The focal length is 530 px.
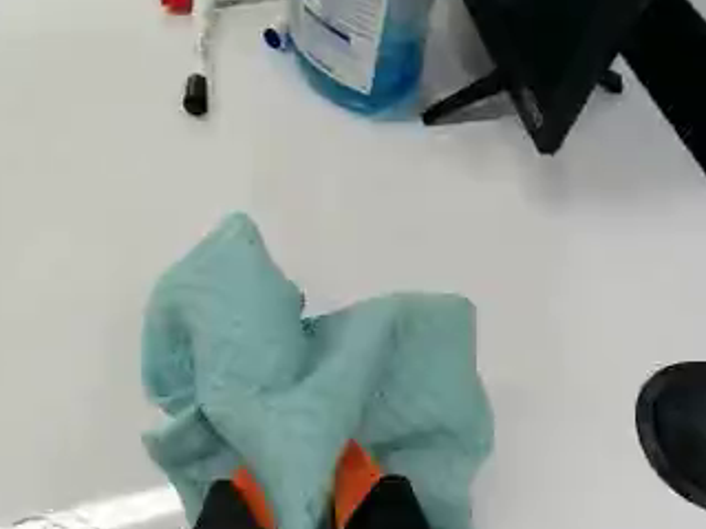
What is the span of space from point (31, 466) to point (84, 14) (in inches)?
14.74

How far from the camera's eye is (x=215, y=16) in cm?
47.0

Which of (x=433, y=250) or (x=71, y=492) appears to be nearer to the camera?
(x=71, y=492)

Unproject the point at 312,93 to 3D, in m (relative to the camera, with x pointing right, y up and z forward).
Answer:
(-0.033, 0.126, 0.433)

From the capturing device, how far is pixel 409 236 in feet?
1.203

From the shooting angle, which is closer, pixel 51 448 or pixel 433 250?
pixel 51 448

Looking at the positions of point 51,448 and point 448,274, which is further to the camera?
point 448,274

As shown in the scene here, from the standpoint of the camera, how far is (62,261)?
1.097 ft

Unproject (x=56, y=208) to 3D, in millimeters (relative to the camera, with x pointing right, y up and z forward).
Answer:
(-202, 38, 357)

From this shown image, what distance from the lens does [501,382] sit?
31.4 centimetres

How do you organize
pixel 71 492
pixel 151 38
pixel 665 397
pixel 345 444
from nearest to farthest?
1. pixel 345 444
2. pixel 71 492
3. pixel 665 397
4. pixel 151 38

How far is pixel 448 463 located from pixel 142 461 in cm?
18.2

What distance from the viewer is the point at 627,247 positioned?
375 millimetres

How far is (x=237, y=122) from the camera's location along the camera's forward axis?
0.411 meters

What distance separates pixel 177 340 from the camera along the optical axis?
0.603 ft

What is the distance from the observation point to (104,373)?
29.4cm

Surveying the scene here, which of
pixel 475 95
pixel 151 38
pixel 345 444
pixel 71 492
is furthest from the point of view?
pixel 151 38

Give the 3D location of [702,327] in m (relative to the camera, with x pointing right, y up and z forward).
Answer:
(0.216, -0.041, 0.346)

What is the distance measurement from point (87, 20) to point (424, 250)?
1.113 feet

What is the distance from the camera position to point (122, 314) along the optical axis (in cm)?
31.7

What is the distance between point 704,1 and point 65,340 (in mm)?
572

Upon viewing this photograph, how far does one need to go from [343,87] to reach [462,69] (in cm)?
10.5

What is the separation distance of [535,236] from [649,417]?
13.4cm
